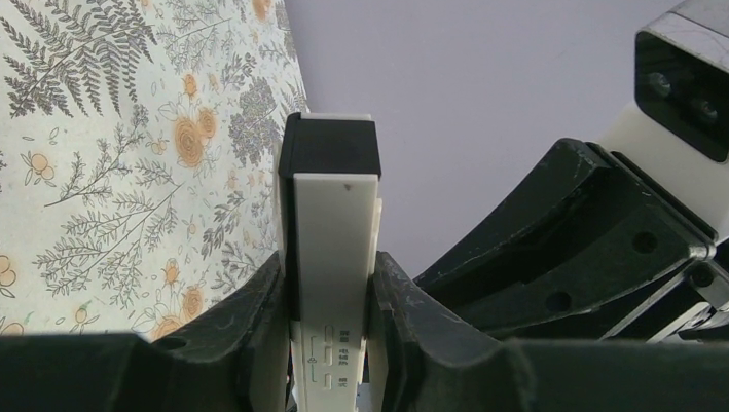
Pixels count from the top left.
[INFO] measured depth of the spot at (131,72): 0.323 m
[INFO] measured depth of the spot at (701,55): 0.135 m
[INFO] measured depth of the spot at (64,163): 0.257 m
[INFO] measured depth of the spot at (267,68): 0.586 m
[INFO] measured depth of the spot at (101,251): 0.279 m
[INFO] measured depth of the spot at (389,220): 0.842 m
